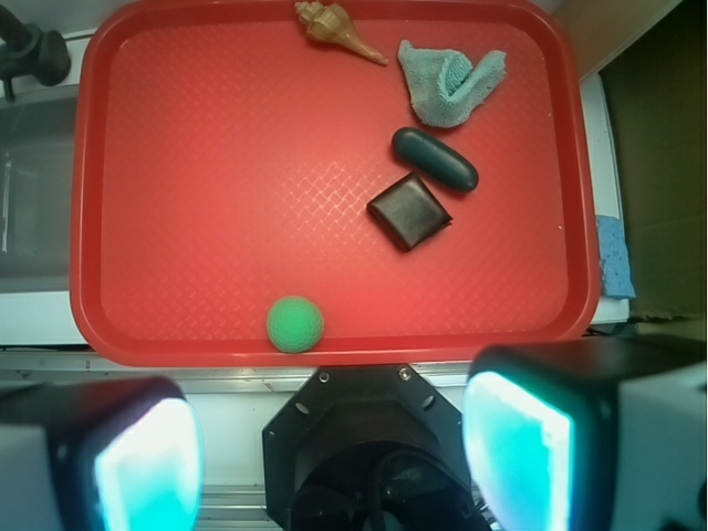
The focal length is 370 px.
Between the dark teal capsule at pixel <435, 157> and the green ball at pixel <297, 324>, how far is it? 159 mm
Between the shell at pixel <339, 31> and the black block at pixel <409, 211>, how far is it? 158 mm
Between the red tray at pixel <221, 166> and the blue cloth at pixel <449, 83>, how far is it? 183 mm
Between the surface at <653, 100> and the surface at <544, 292>, how far is it? 176 mm
Between the surface at <250, 508> and the surface at <455, 117>, how far is it? 340 mm
Between the surface at <148, 100> and the surface at <131, 308>, how far is it? 171 mm
From this vantage point, how far off is the red tray at pixel <221, 166>? 289 mm
Depth estimate for the blue cloth at pixel <449, 83>, please. 253 mm
